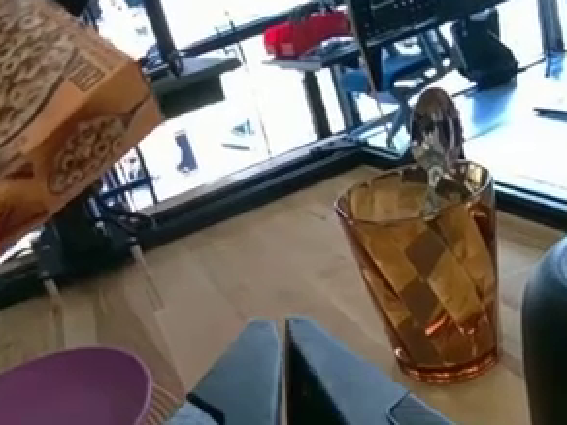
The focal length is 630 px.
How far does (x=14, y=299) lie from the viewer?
709 millimetres

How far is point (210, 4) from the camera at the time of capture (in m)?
3.592

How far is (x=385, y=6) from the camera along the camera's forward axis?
2422 millimetres

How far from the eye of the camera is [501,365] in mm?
380

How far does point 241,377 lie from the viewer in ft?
0.258

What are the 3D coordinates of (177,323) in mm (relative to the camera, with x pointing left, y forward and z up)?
(94, 548, -98)

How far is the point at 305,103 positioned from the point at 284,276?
9.171 feet

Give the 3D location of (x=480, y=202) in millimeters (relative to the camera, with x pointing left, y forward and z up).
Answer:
(-103, 343, 5)

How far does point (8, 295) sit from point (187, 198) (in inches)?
10.09

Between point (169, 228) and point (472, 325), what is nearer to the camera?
point (472, 325)

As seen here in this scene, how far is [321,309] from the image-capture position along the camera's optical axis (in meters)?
0.503

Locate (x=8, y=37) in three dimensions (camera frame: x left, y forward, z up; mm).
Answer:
(189, 420, 120)

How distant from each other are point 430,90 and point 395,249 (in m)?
0.100

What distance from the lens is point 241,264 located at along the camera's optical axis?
0.633 metres

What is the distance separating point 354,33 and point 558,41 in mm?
1965

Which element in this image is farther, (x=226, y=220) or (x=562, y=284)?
(x=226, y=220)

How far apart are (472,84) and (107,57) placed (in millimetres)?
3671

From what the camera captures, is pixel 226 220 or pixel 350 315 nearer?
pixel 350 315

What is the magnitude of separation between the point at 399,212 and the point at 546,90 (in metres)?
3.635

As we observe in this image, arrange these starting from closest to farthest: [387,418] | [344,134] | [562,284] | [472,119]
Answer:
[387,418] < [562,284] < [344,134] < [472,119]

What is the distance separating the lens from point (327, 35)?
9.261 ft

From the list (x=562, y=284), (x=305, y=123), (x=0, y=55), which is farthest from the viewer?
(x=305, y=123)

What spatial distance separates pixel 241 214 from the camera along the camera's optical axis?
0.777m
